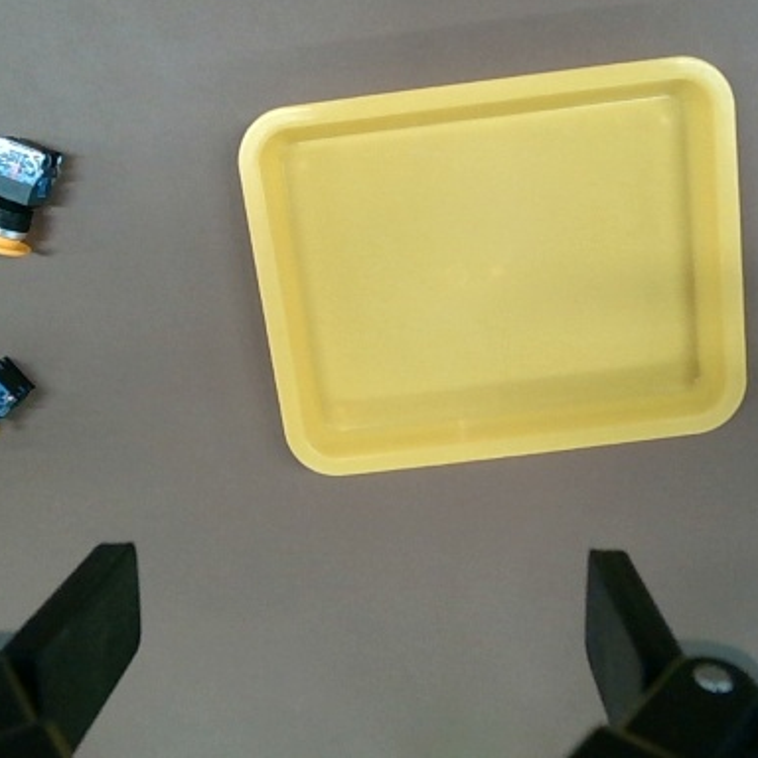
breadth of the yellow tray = 33.1 cm
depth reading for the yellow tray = 55.5 cm
